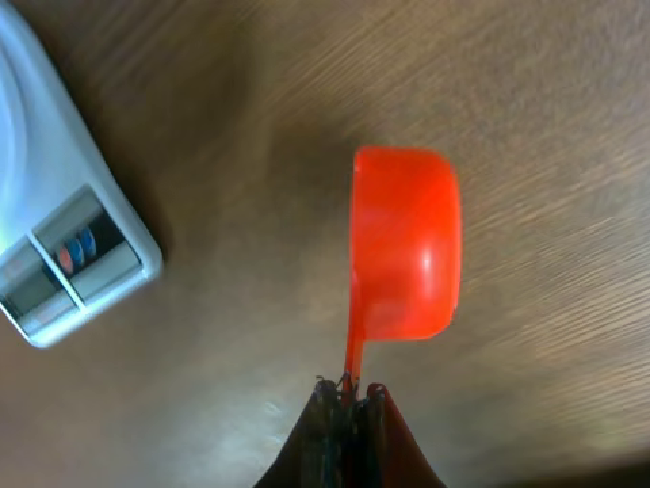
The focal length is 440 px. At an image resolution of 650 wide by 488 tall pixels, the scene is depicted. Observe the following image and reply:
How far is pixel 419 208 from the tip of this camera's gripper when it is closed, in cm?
4.7

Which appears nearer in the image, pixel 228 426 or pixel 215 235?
pixel 215 235

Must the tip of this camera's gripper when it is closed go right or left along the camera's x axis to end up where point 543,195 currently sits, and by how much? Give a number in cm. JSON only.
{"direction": "right", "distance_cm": 8.9}

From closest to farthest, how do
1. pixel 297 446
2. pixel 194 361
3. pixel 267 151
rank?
pixel 297 446 < pixel 267 151 < pixel 194 361

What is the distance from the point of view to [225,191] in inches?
10.17

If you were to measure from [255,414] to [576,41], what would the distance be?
0.268 meters

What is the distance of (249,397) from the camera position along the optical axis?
0.939 ft

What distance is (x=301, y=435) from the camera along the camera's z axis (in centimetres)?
6.9

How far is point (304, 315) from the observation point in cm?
25.4

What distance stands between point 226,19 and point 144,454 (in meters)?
0.312

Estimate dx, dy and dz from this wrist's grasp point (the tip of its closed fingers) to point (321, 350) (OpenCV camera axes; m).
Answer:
(-0.009, 0.026, 0.159)

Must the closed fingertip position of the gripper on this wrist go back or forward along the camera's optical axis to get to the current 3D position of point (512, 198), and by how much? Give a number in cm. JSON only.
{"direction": "forward", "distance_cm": 9.7}

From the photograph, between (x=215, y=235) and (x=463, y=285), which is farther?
(x=215, y=235)

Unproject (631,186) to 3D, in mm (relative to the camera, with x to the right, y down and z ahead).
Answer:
(126, -24, 170)

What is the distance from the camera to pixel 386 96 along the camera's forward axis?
20.6 centimetres

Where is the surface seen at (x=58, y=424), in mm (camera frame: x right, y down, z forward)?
(-222, 151, 383)

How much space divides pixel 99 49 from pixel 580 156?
0.275m

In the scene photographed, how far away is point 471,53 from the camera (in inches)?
7.33

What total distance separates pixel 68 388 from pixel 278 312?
220 mm

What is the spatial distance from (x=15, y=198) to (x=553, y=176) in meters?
0.309

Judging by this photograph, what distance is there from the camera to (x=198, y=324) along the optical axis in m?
0.290

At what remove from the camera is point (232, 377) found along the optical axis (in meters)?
0.288

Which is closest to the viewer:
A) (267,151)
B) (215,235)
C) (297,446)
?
(297,446)

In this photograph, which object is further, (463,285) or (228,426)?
(228,426)

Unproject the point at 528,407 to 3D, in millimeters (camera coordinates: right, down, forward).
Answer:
(101, 81, 209)

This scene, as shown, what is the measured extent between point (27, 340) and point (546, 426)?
1.182 feet

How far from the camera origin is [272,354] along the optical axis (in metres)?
0.270
